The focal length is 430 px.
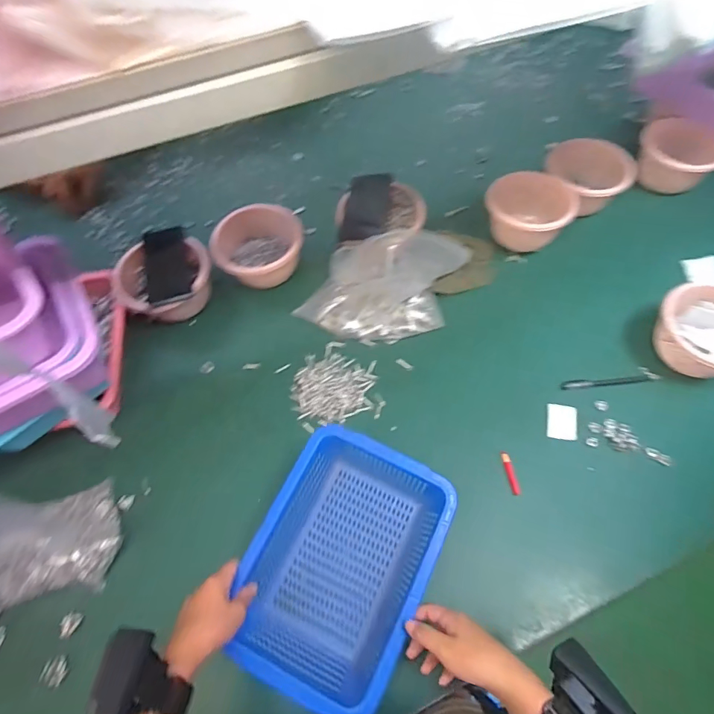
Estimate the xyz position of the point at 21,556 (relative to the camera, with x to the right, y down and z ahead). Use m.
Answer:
(-0.421, 0.251, 0.580)

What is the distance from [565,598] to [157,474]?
1.918 feet

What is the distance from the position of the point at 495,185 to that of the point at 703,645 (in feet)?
3.979

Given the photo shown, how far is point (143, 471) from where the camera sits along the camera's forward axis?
2.185 feet

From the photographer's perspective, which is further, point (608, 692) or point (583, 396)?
point (583, 396)

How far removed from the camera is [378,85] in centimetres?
103.4

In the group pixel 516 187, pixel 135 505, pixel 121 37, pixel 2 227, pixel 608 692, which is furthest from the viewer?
pixel 2 227

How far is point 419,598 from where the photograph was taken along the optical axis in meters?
0.474

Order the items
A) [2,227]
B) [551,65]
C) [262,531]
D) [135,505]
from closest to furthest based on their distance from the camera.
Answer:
[262,531] < [135,505] < [2,227] < [551,65]

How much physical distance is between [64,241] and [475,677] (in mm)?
987

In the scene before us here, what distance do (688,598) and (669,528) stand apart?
74.2 cm

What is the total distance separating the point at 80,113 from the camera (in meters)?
0.317

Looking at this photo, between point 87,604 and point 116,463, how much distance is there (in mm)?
187

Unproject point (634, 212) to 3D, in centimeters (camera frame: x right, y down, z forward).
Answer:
(54.6, -28.4, 81.6)

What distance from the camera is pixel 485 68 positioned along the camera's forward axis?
104.5cm

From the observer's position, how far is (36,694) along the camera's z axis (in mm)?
532

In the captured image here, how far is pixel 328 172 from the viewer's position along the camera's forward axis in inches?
37.28

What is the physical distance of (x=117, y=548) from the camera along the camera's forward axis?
602mm

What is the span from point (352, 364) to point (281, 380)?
0.390ft

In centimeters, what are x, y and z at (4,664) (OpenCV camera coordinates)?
(-41.9, 36.8, 55.4)

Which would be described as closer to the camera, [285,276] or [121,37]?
[121,37]

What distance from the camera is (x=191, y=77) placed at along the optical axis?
1.094 feet

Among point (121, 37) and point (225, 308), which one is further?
point (225, 308)
